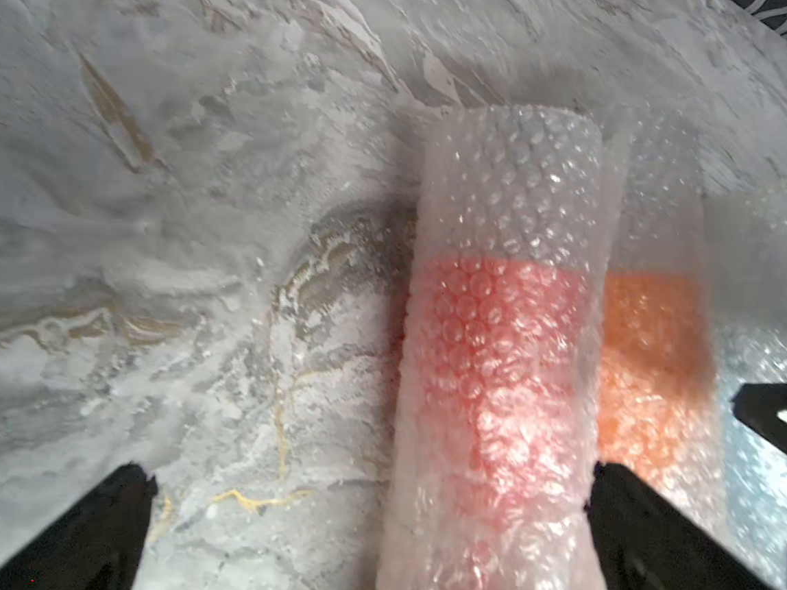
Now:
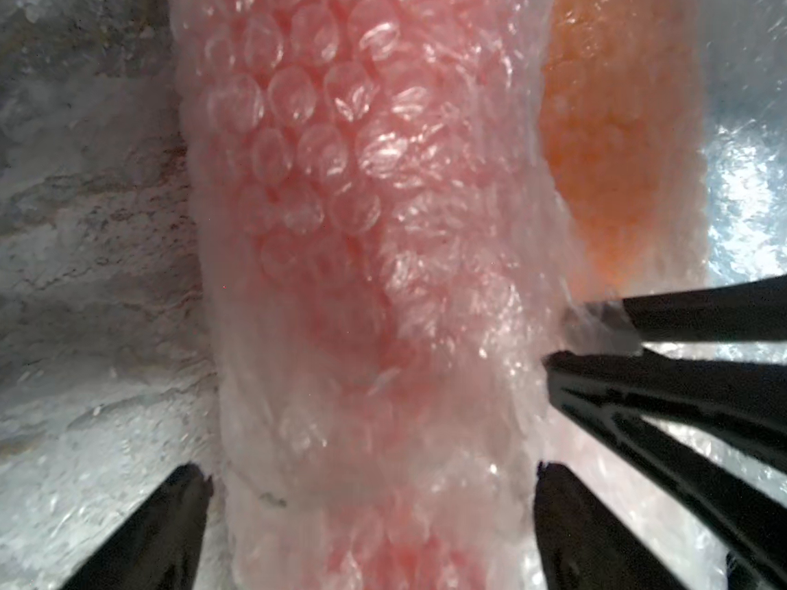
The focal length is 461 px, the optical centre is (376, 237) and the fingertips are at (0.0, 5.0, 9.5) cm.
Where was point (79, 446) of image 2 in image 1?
[330, 501]
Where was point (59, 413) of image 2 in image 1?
[325, 478]
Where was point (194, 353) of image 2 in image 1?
[388, 459]
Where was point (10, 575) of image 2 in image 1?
[287, 570]
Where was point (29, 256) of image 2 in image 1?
[329, 384]
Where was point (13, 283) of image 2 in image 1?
[320, 398]
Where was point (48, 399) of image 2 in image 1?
[322, 468]
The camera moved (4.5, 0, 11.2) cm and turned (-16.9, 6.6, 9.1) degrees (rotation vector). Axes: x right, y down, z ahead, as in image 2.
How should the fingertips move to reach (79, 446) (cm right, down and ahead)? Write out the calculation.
In image 1: (330, 501)
Lens distortion: small
Corrected for the turn = (330, 501) rotated by (16.9, -6.6, -9.1) degrees = (312, 352)
Parallax in x = 312 − 79 = 233 px
Pixels from centre = 312 − 376 = -64 px
Depth = (focal length × move right − pixels from centre × move ahead) ÷ parallax = (461 × 4.5 − (-64) × 11.2) ÷ 233 = (2074.5 − (-716.8)) ÷ 233 = 2791.3 ÷ 233 = 12.0 cm
Right of the camera ≈ -7.7 cm
Down from the camera ≈ 5.1 cm
From the fingertips = (right, down, depth) − fingertips = (-7.7, 5.1, 12.0) − (0.0, 5.0, 9.5) = (-7.7, 0.1, 2.5) cm
Between the fingers? no
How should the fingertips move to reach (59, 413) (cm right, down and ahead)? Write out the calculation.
In image 1: (325, 478)
Lens distortion: small
Corrected for the turn = (325, 478) rotated by (16.9, -6.6, -9.1) degrees = (304, 335)
Parallax in x = 304 − 59 = 245 px
Pixels from centre = 304 − 376 = -72 px
Depth = (focal length × move right − pixels from centre × move ahead) ÷ parallax = (461 × 4.5 − (-72) × 11.2) ÷ 245 = (2074.5 − (-806.4)) ÷ 245 = 2880.9 ÷ 245 = 11.8 cm
Right of the camera ≈ -8.1 cm
Down from the camera ≈ 4.2 cm
From the fingertips = (right, down, depth) − fingertips = (-8.1, 4.2, 11.8) − (0.0, 5.0, 9.5) = (-8.1, -0.8, 2.3) cm
Between the fingers? no
